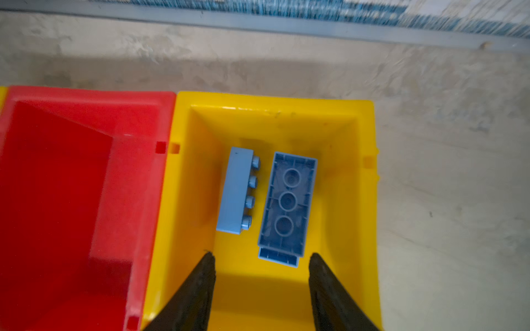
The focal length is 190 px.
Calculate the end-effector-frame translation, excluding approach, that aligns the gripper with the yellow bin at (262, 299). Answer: left 0.0cm, then down 8.2cm
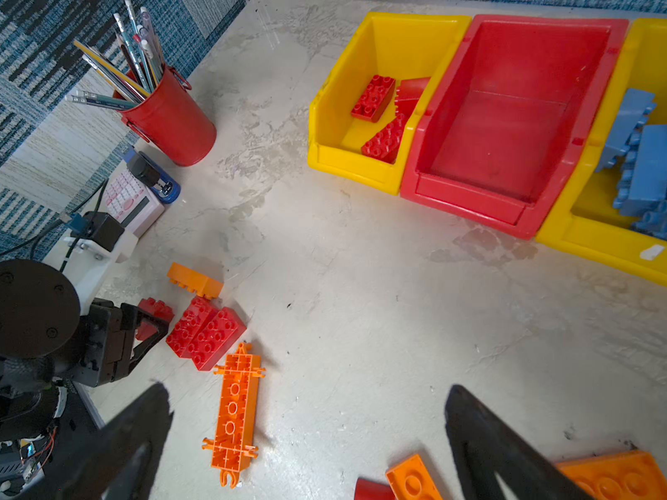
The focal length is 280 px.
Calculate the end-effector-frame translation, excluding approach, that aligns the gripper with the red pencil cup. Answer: left 20.3cm, then up 6.0cm
